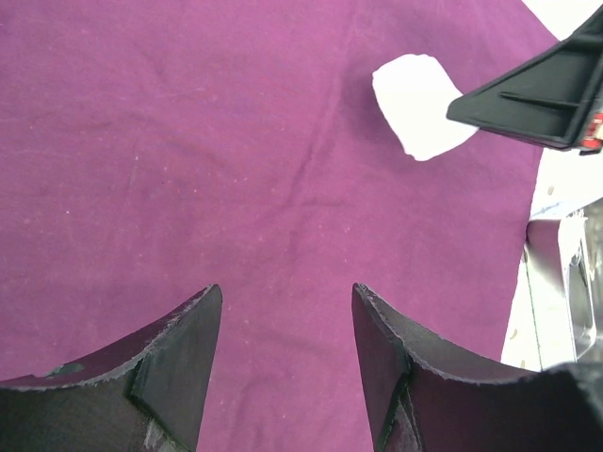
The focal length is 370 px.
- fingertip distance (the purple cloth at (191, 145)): 15 cm
